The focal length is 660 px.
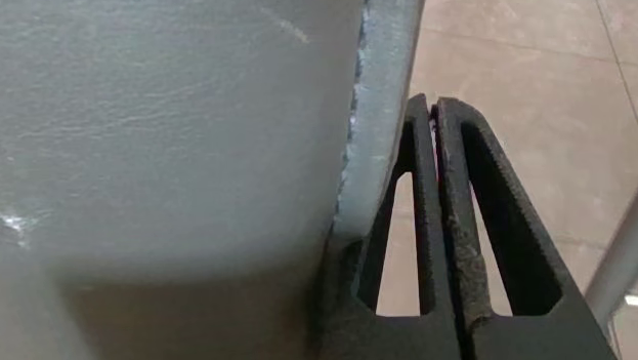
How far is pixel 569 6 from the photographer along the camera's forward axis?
1.648m

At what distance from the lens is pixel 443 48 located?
147.5 cm

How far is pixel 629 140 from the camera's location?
1.277 m

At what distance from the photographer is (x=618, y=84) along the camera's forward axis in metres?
1.422

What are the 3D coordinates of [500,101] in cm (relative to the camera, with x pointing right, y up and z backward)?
(38.1, 16.5, -134.7)

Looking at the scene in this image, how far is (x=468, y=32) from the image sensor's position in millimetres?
1533

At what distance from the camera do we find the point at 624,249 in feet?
2.225

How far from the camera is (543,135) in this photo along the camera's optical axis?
127.1 centimetres

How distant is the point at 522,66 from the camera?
1.443 metres

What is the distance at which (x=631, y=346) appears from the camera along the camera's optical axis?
0.928 m
